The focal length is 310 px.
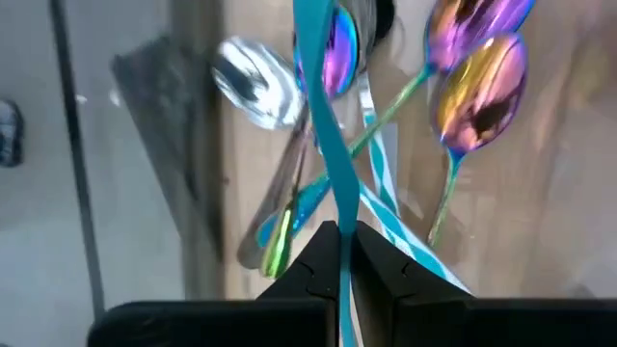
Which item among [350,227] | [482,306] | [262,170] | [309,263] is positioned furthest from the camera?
[262,170]

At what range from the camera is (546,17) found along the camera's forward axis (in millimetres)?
136

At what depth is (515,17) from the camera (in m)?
0.126

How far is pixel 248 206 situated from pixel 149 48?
0.365 feet

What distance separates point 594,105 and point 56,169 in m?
0.335

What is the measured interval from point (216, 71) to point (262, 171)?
0.193 ft

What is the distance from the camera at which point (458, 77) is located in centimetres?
13.8

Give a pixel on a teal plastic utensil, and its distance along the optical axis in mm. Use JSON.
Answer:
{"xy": [326, 145], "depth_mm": 95}

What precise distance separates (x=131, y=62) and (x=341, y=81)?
0.135 m

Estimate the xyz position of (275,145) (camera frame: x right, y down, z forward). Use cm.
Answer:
(-2.0, -1.8, 17.4)

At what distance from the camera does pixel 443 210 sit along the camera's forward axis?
0.164 metres

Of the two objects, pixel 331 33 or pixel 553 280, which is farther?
pixel 553 280

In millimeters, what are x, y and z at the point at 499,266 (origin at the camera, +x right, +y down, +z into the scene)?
(100, 48, 164)

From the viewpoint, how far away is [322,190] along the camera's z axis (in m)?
0.164

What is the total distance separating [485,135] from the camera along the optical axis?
14.0 cm

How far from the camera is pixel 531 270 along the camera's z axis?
0.527 feet

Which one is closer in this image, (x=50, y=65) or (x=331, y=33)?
(x=331, y=33)

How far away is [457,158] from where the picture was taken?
0.153 m
